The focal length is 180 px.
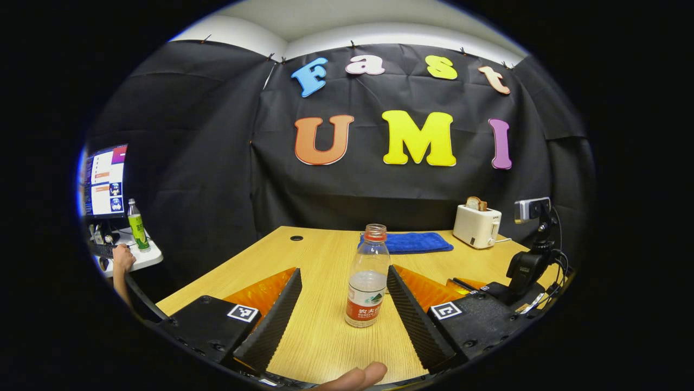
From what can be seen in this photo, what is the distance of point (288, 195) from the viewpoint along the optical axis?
801mm

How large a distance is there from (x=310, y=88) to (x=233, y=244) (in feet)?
3.328

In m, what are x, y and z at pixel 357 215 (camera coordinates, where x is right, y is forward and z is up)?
(0.051, 0.758, -0.083)

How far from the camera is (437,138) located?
0.646 meters

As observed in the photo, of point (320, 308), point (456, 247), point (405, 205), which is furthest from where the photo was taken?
point (405, 205)

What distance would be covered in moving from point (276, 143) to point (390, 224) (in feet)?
2.293

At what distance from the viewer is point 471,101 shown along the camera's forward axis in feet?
1.856

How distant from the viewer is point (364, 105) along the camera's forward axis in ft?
2.348

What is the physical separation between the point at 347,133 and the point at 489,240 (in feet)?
2.546

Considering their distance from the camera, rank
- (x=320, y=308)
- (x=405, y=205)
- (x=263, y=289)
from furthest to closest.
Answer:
(x=405, y=205) → (x=320, y=308) → (x=263, y=289)

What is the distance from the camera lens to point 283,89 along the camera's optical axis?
77.5 centimetres

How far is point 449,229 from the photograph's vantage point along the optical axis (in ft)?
2.334

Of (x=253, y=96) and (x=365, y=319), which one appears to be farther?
(x=253, y=96)

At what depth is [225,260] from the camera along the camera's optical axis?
0.647 meters

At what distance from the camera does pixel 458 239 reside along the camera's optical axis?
60.4 cm

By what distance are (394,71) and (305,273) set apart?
1074mm

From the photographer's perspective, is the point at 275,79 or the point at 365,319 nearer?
the point at 365,319

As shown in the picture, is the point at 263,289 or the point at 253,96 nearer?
the point at 263,289

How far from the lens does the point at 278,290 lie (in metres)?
0.105

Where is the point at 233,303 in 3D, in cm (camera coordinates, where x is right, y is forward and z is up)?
(-6.6, 6.7, -6.9)

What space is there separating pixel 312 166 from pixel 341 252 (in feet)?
1.484

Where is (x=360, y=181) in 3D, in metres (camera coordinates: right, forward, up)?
(0.063, 0.727, 0.087)

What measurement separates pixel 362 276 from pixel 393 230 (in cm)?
58.7
